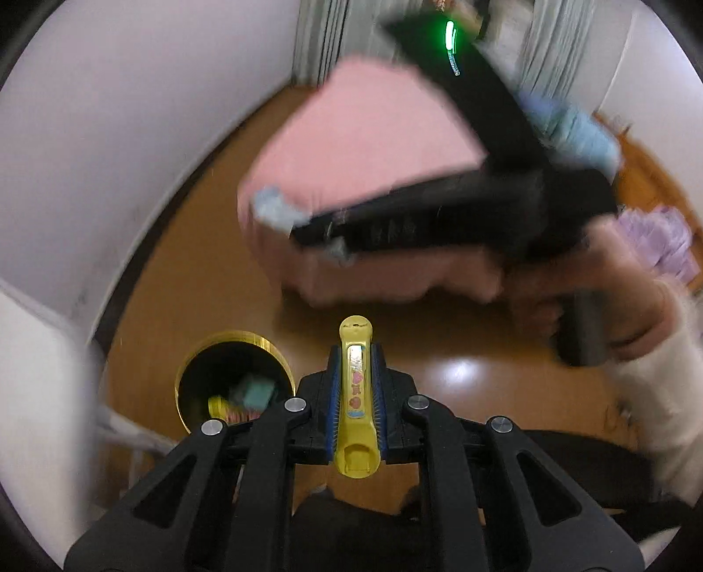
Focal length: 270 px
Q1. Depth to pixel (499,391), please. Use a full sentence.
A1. From the lens, pixel (499,391) is about 28.5 inches away.

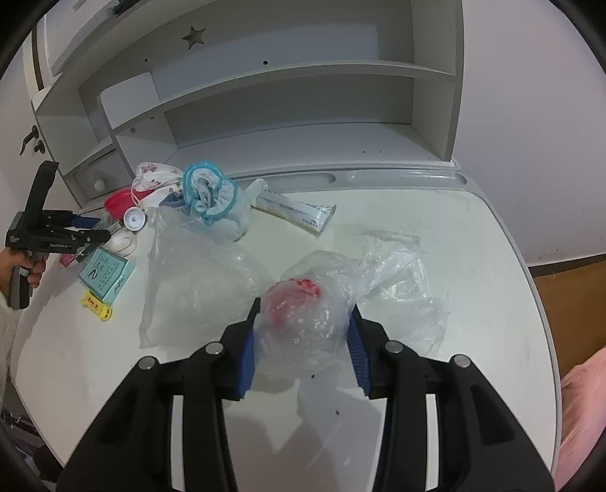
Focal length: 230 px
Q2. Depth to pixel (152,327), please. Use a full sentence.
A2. From the lens, pixel (152,327) is about 5.9 inches away.

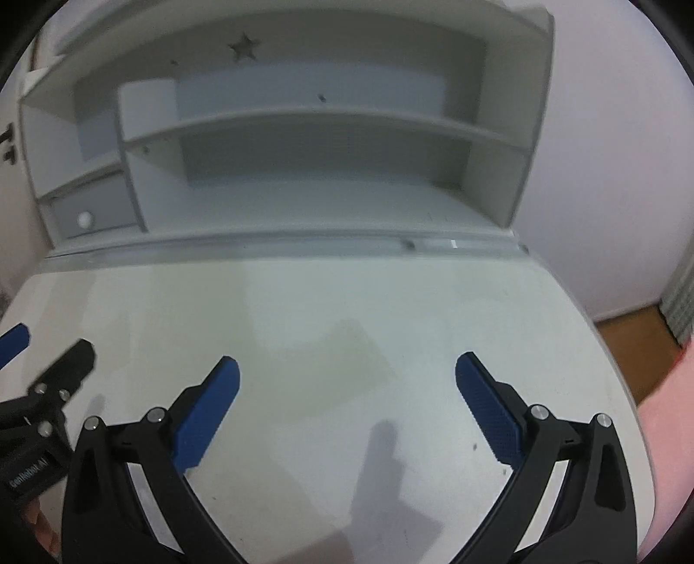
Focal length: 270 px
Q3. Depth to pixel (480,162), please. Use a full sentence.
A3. From the lens, pixel (480,162) is about 13.7 inches away.

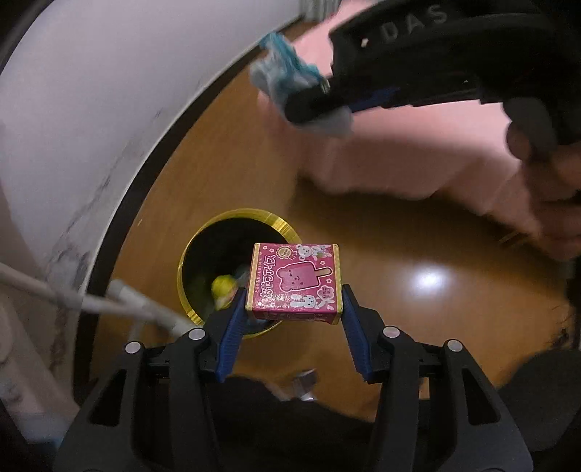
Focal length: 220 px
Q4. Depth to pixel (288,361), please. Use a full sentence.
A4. From the lens, pixel (288,361) is about 21.6 inches away.

